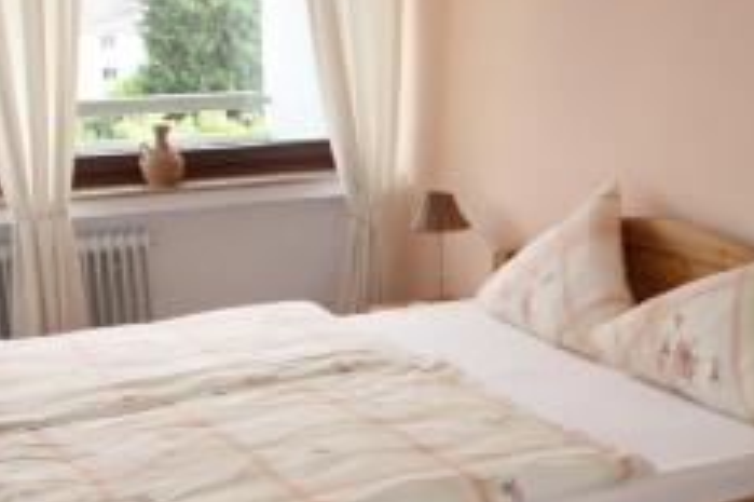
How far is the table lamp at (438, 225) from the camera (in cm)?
457.0
